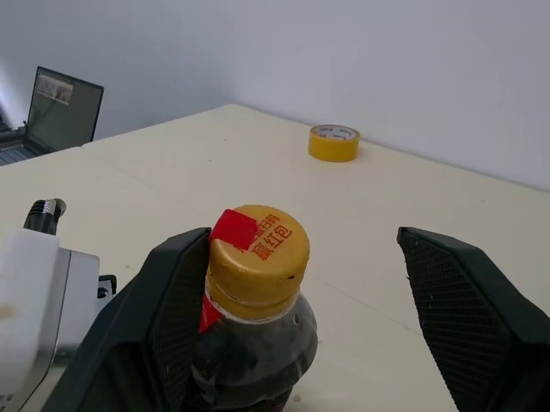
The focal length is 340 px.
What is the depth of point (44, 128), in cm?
89.0
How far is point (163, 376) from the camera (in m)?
0.064
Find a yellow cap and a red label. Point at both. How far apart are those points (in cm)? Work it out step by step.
Yellow cap: at (254, 282), depth: about 9.0 cm
Red label: at (210, 315), depth: about 10.4 cm
Offset across the image: about 1.9 cm
Depth offset = 10.4 - 9.0 = 1.4 cm
Total distance = sqrt(offset across the image^2 + depth offset^2) = sqrt(1.9^2 + 1.4^2) = 2.4 cm
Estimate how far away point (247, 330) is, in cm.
10.4
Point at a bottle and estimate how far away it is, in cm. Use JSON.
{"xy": [256, 345], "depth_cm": 10.7}
